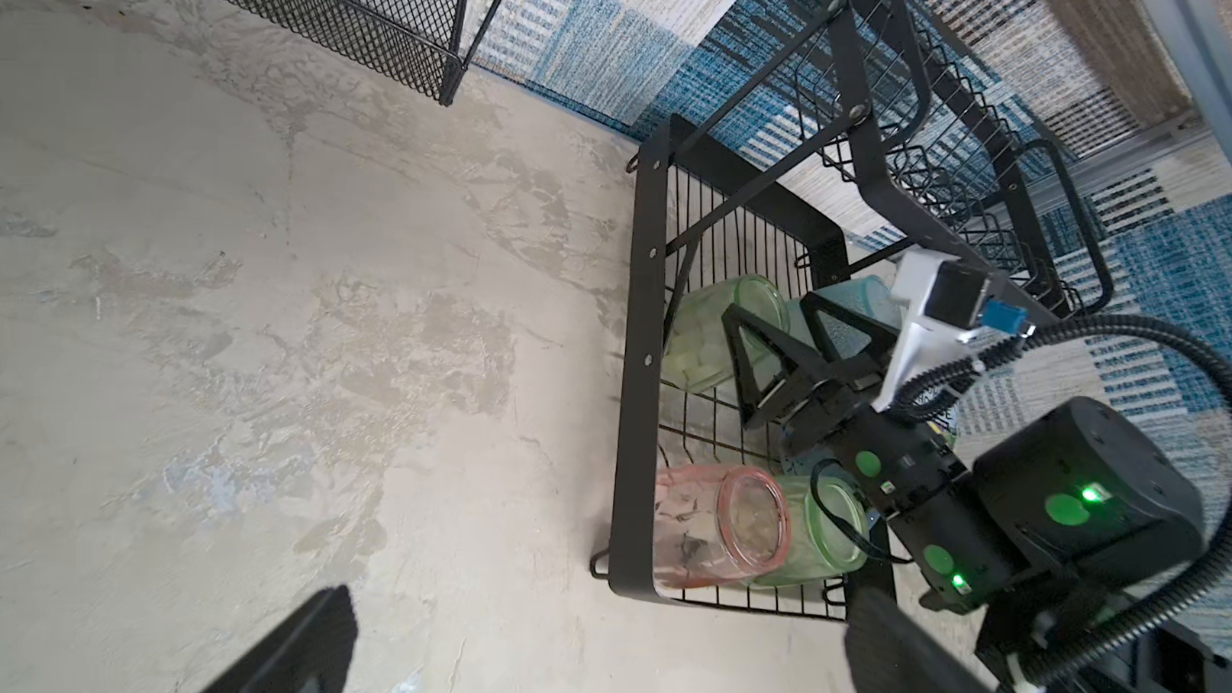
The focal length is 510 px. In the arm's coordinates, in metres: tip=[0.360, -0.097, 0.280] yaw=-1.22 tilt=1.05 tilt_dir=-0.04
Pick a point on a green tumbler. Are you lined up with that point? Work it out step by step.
Green tumbler: at (816, 532)
Spot straight below the gripper: (350, 608)
Offset right in the image ≈ 0.280 m
Offset up in the image ≈ 0.042 m
Image right, in the arm's axes = (cos(yaw), sin(yaw)) = (cos(-1.22), sin(-1.22)) = (0.344, -0.939)
Image up, in the arm's axes = (-sin(yaw), cos(yaw)) = (0.939, 0.344)
Move = offset right × image right + offset up × image up = 0.280 × (0.344, -0.939) + 0.042 × (0.939, 0.344) = (0.136, -0.248) m
Goal = tip + move = (0.360, -0.097) + (0.136, -0.248) = (0.496, -0.345) m
Length of the move = √(0.136² + (-0.248)²) = 0.283 m
Lined up (within 0.02 m)? 0.283 ≥ 0.02, so no
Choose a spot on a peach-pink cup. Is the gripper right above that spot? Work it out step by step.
Peach-pink cup: at (711, 532)
Spot straight below the gripper: (350, 608)
Offset right in the image ≈ 0.186 m
Offset up in the image ≈ 0.039 m
Image right, in the arm's axes = (cos(yaw), sin(yaw)) = (cos(-1.22), sin(-1.22)) = (0.344, -0.939)
Image up, in the arm's axes = (-sin(yaw), cos(yaw)) = (0.939, 0.344)
Move = offset right × image right + offset up × image up = 0.186 × (0.344, -0.939) + 0.039 × (0.939, 0.344) = (0.101, -0.161) m
Goal = tip + move = (0.360, -0.097) + (0.101, -0.161) = (0.461, -0.258) m
Length of the move = √(0.101² + (-0.161)²) = 0.190 m
Lined up (within 0.02 m)? 0.190 ≥ 0.02, so no
